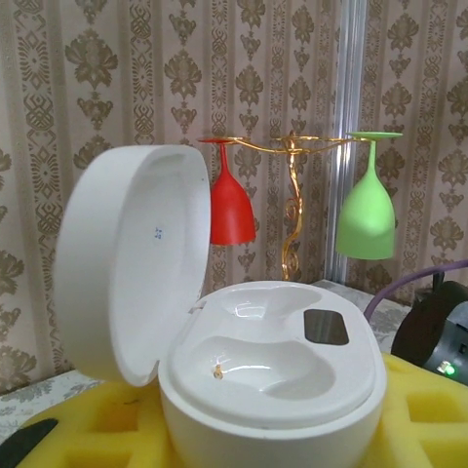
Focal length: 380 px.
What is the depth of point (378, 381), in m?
0.06
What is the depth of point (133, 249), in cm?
6.9
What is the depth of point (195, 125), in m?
0.64
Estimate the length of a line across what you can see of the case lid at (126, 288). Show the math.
Actual size ≈ 3.6 cm
Edges: (114, 379), (147, 147)
Apparent size = √((147 − 114)² + (379 − 147)²) = 234 px
